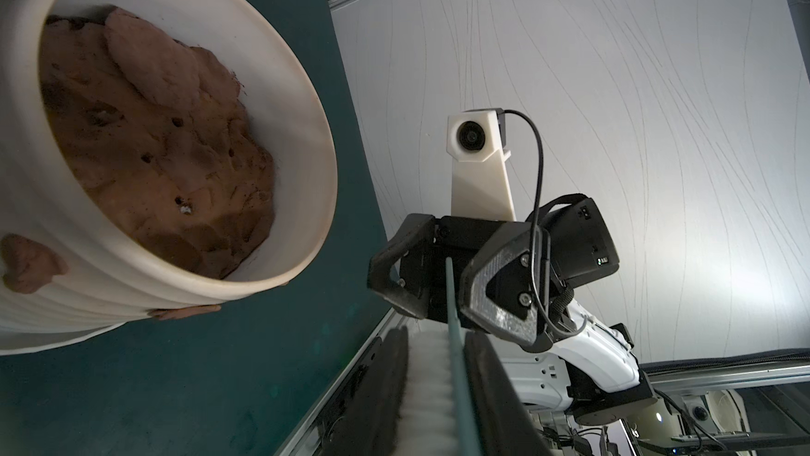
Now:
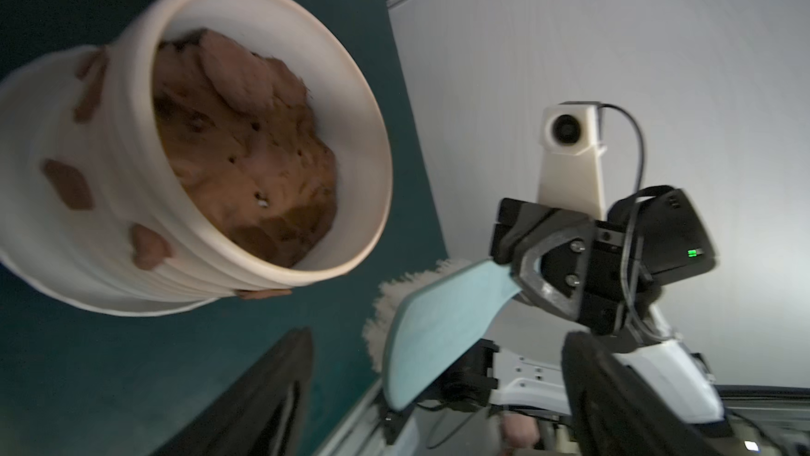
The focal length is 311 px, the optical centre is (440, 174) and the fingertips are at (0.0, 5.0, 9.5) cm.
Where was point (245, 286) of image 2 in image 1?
[163, 304]
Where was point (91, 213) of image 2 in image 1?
out of view
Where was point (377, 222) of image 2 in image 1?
[320, 228]
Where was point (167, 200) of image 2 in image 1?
[59, 202]
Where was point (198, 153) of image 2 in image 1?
[103, 150]
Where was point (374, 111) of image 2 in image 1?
[318, 110]
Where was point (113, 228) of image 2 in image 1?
out of view
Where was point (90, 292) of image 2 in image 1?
out of view
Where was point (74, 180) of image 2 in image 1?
out of view
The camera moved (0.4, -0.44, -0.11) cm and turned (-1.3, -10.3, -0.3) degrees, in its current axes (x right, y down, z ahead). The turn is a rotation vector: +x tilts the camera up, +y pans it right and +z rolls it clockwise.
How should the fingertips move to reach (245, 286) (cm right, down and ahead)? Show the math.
Same point in image 1: (163, 304)
Lens distortion: small
Without the rotation = (163, 304) rotated by (1.3, 10.3, 0.3) degrees = (251, 279)
Parallax in y = 279 - 286 = -7 px, too small to triangulate
Depth by eye: about 18.6 cm
Right of the camera: about -11.7 cm
Down from the camera: about 6.3 cm
From the fingertips = (right, down, depth) - fingertips = (-11.7, 6.3, 18.6) - (0.0, 5.0, 9.5) = (-11.7, 1.3, 9.1) cm
Between the fingers? no
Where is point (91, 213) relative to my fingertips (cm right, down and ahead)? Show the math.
Same point in image 1: out of view, so can't triangulate
Depth by eye: about 16.2 cm
Right of the camera: about -18.3 cm
Down from the camera: about 1.9 cm
From the fingertips = (right, down, depth) - fingertips = (-18.3, 1.9, 16.2) - (0.0, 5.0, 9.5) = (-18.3, -3.1, 6.7) cm
Between the fingers? no
